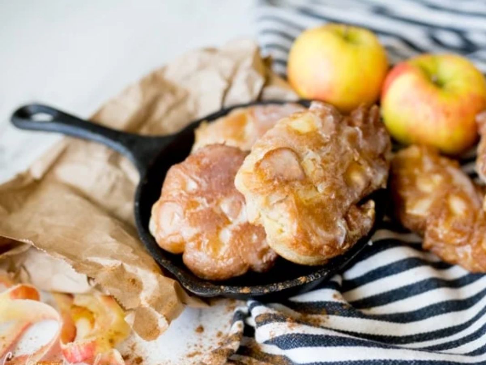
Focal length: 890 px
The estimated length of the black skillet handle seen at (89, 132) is 9.7 centimetres.
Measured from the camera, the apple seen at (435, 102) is 59.1 centimetres away.
